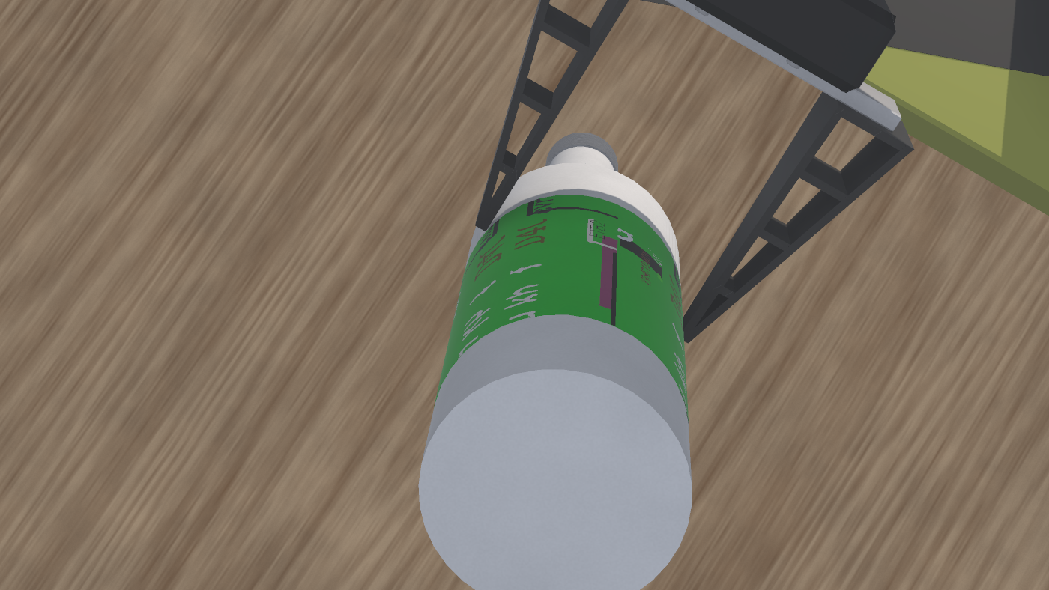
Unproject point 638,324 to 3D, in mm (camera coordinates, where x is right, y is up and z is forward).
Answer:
(33, -9, 604)

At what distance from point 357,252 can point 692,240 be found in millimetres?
264

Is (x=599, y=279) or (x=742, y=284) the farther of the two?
(x=742, y=284)

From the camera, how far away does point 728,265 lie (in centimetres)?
69.1

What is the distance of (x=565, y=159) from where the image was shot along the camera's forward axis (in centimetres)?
81.3

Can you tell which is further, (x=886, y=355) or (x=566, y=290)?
(x=886, y=355)

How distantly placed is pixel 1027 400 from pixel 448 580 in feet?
1.535

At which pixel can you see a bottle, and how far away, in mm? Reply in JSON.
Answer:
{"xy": [563, 388], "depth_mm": 556}

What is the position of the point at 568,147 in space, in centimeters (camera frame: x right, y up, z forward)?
(1.8, 6.0, 82.8)

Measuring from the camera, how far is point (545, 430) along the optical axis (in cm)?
56.1

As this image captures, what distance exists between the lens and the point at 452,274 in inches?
63.31

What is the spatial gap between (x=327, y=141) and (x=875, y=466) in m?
0.501

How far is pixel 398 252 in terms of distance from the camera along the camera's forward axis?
1.612 meters

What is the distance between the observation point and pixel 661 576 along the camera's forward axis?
1549 mm

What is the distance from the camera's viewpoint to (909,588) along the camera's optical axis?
1547mm

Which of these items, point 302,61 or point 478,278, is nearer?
point 478,278

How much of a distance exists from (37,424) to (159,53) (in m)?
0.315

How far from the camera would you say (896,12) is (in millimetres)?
955
